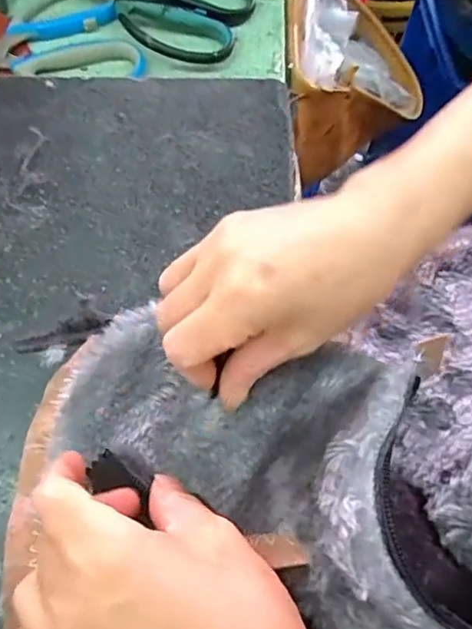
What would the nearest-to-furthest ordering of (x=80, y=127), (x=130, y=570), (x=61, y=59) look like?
(x=130, y=570)
(x=80, y=127)
(x=61, y=59)

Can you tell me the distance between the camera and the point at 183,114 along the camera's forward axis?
36.2 cm

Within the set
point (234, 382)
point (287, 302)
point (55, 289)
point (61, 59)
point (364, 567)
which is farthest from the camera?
point (61, 59)

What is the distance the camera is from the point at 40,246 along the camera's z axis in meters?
0.320

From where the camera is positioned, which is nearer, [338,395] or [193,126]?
[338,395]

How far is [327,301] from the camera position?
23.7 centimetres

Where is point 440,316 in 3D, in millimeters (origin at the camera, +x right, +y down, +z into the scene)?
(126, 1, 372)

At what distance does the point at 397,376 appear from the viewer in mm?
230

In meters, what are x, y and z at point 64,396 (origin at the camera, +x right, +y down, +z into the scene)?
(-0.083, 0.040, 0.269)

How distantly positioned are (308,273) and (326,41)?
0.311 m

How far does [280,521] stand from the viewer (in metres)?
0.232

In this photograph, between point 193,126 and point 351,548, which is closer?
point 351,548

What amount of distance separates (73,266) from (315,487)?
179mm

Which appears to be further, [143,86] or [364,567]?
[143,86]

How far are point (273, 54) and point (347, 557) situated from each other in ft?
1.149

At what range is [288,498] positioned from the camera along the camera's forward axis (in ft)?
0.767

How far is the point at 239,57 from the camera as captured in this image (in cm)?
42.0

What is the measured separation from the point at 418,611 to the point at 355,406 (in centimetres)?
7.3

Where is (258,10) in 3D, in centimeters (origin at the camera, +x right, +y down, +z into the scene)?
(1.6, -23.5, 43.9)

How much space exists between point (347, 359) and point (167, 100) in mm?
212

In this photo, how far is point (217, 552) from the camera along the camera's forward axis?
19.2 cm

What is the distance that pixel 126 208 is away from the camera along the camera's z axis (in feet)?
1.092

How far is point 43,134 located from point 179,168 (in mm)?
91
